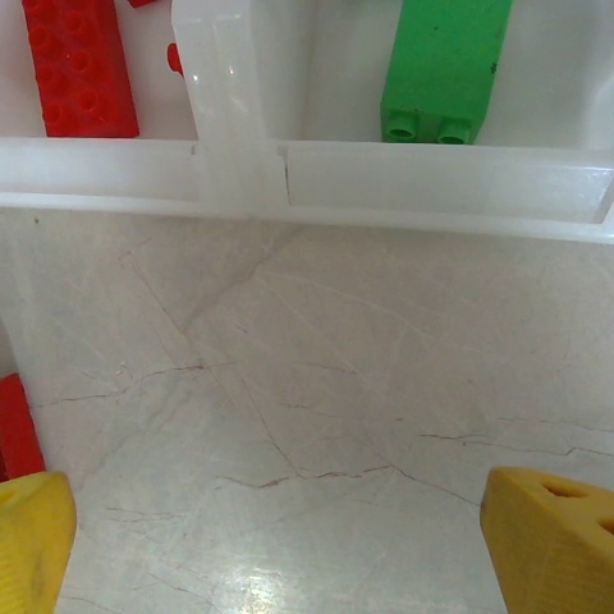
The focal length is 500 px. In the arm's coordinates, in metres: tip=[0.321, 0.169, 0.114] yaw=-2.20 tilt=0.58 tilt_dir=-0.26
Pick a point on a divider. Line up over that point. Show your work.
Divider: pixel (224, 102)
Going straight down, the gripper lands at: (336, 419)
Error right in the image ≈ -0.022 m
Error up in the image ≈ 0.095 m
Image right, in the arm's axes = (cos(yaw), sin(yaw)) = (cos(-2.20), sin(-2.20)) = (-0.589, -0.808)
Image up, in the arm's axes = (-sin(yaw), cos(yaw)) = (0.808, -0.589)
Move = error right × image right + error up × image up = -0.022 × (-0.589, -0.808) + 0.095 × (0.808, -0.589) = (0.090, -0.038) m
Target = tip + move = (0.321, 0.169) + (0.090, -0.038) = (0.411, 0.131) m
Length of the move = √(0.090² + (-0.038)²) = 0.098 m
Lined up before moving (within 0.02 m)? 0.098 ≥ 0.02, so no
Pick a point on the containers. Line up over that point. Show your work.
Containers: pixel (441, 193)
Going straight down, the gripper lands at: (336, 419)
Error right in the image ≈ 0.037 m
Error up in the image ≈ 0.071 m
Image right, in the arm's axes = (cos(yaw), sin(yaw)) = (cos(-2.20), sin(-2.20)) = (-0.589, -0.808)
Image up, in the arm's axes = (-sin(yaw), cos(yaw)) = (0.808, -0.589)
Move = error right × image right + error up × image up = 0.037 × (-0.589, -0.808) + 0.071 × (0.808, -0.589) = (0.036, -0.072) m
Target = tip + move = (0.321, 0.169) + (0.036, -0.072) = (0.357, 0.097) m
Length of the move = √(0.036² + (-0.072)²) = 0.080 m
Lined up before moving (within 0.02 m)? 0.080 ≥ 0.02, so no
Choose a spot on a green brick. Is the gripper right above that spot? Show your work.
Green brick: pixel (444, 64)
Going straight down, the gripper lands at: (336, 419)
Error right in the image ≈ 0.040 m
Error up in the image ≈ 0.112 m
Image right, in the arm's axes = (cos(yaw), sin(yaw)) = (cos(-2.20), sin(-2.20)) = (-0.589, -0.808)
Image up, in the arm's axes = (-sin(yaw), cos(yaw)) = (0.808, -0.589)
Move = error right × image right + error up × image up = 0.040 × (-0.589, -0.808) + 0.112 × (0.808, -0.589) = (0.067, -0.098) m
Target = tip + move = (0.321, 0.169) + (0.067, -0.098) = (0.388, 0.071) m
Length of the move = √(0.067² + (-0.098)²) = 0.119 m
Lined up (within 0.02 m)? 0.119 ≥ 0.02, so no
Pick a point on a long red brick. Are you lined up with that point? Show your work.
Long red brick: pixel (81, 64)
Going straight down, the gripper lands at: (336, 419)
Error right in the image ≈ -0.094 m
Error up in the image ≈ 0.139 m
Image right, in the arm's axes = (cos(yaw), sin(yaw)) = (cos(-2.20), sin(-2.20)) = (-0.589, -0.808)
Image up, in the arm's axes = (-sin(yaw), cos(yaw)) = (0.808, -0.589)
Move = error right × image right + error up × image up = -0.094 × (-0.589, -0.808) + 0.139 × (0.808, -0.589) = (0.168, -0.006) m
Target = tip + move = (0.321, 0.169) + (0.168, -0.006) = (0.489, 0.163) m
Length of the move = √(0.168² + (-0.006)²) = 0.168 m
Lined up (within 0.02 m)? 0.168 ≥ 0.02, so no
